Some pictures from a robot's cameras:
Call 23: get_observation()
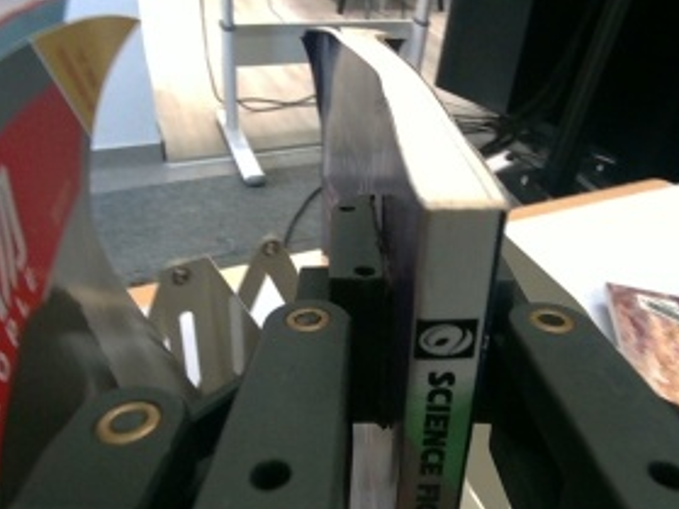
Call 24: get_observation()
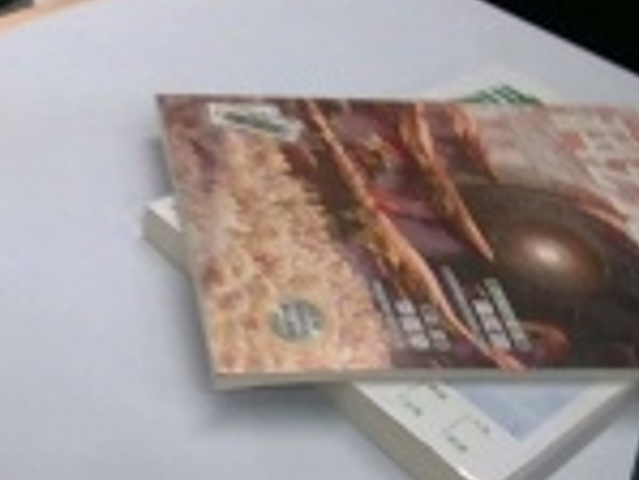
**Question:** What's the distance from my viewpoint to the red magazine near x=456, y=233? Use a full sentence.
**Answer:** The depth of the red magazine near x=456, y=233 is 17.1 inches.

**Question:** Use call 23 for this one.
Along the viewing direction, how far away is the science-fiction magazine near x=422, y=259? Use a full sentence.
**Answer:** The science-fiction magazine near x=422, y=259 lies at roughly 2.5 inches from the camera.

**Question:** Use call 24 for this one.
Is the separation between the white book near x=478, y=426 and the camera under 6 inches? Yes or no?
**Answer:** No.

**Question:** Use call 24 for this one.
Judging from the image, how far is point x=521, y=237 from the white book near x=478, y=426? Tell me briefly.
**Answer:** Straight-line distance, point x=521, y=237 to the white book near x=478, y=426: 4.5 inches.

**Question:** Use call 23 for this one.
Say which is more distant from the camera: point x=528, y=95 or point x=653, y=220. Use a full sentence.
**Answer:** Between point x=653, y=220 and point x=528, y=95, the one that lies farther from the camera is point x=528, y=95.

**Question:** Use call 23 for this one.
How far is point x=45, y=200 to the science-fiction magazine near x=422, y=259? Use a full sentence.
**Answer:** The distance separating point x=45, y=200 and the science-fiction magazine near x=422, y=259 is roughly 5.0 inches.

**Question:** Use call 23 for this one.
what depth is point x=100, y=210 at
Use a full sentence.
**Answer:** The camera sees point x=100, y=210 at a depth of 62.7 inches.

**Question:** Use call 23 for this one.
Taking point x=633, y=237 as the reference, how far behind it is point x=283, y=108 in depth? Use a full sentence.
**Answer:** The distance from the camera to point x=283, y=108 minus the distance to point x=633, y=237 comes out to 66.6 inches.

